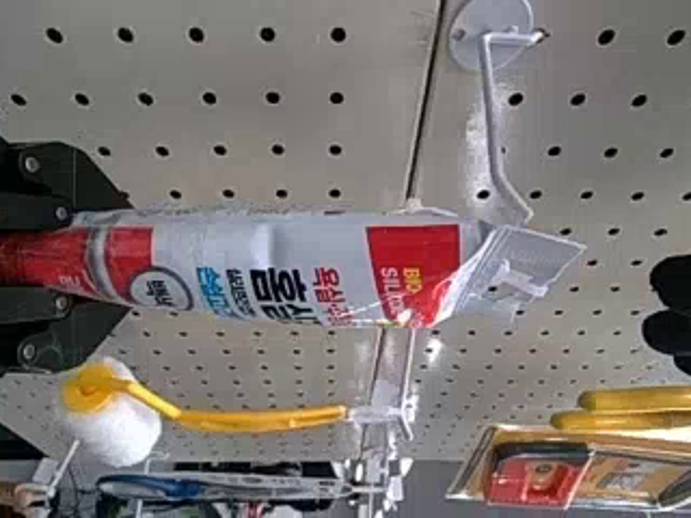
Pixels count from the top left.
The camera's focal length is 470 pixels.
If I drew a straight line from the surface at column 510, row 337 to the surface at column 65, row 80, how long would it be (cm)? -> 34.5 centimeters.
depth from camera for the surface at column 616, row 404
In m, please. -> 0.253 meters.
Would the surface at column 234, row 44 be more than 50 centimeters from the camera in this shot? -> No.
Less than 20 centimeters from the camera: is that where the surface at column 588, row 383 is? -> No.
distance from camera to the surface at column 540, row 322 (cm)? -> 36.4 centimeters.
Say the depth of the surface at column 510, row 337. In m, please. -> 0.382 meters.
